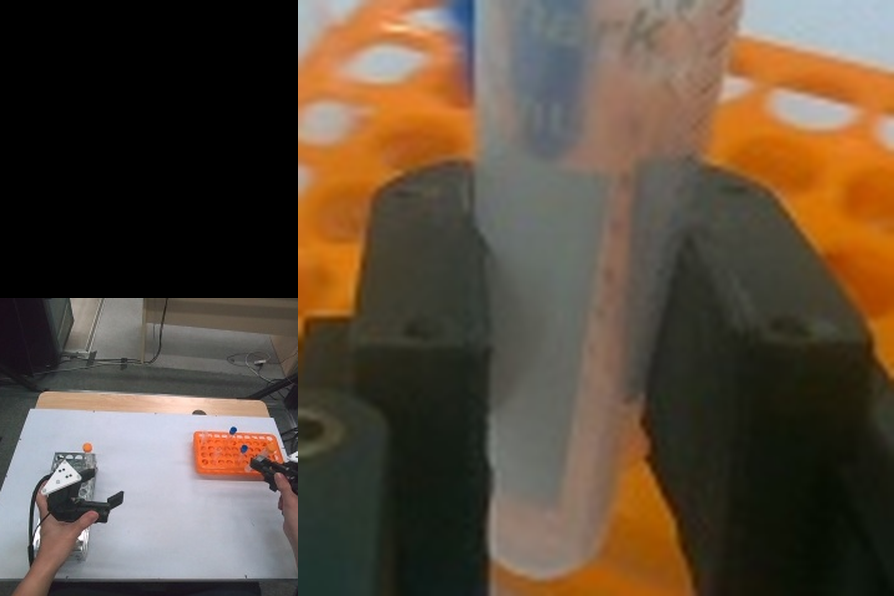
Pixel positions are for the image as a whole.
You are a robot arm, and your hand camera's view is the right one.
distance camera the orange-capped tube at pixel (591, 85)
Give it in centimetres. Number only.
7.0
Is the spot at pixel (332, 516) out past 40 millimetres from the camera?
yes
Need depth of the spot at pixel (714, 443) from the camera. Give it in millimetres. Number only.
85
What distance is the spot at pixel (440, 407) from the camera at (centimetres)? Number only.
7.8
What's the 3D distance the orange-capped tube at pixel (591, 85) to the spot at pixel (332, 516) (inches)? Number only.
1.2
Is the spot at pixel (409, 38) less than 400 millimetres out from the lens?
yes
